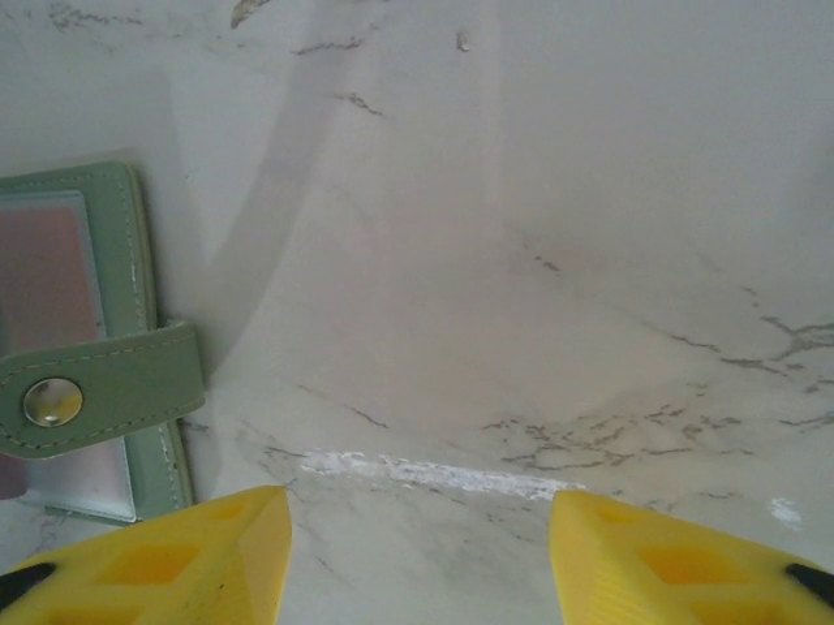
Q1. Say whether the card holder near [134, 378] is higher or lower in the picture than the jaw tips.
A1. Higher

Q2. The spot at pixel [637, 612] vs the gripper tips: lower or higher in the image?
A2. Lower

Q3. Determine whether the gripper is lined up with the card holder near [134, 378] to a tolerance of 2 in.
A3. No

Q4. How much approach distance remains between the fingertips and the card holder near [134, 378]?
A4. Roughly 31 mm

